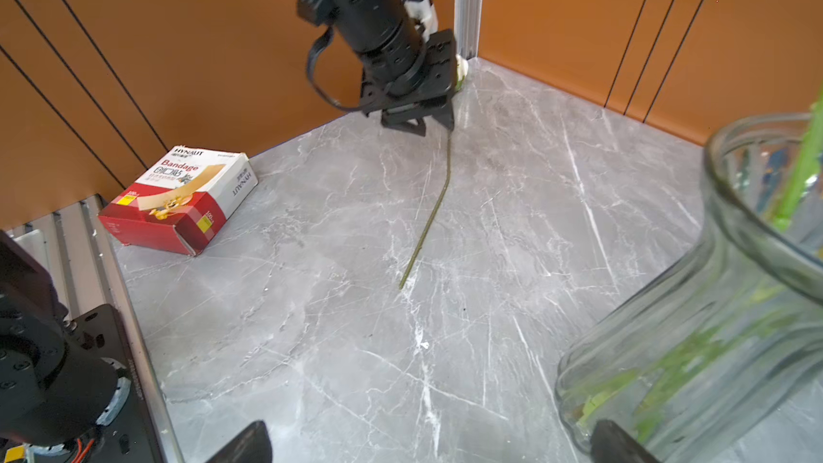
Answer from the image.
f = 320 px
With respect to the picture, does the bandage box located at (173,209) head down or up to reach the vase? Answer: down
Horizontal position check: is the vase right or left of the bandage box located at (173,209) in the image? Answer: right
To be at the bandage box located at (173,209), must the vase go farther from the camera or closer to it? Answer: farther
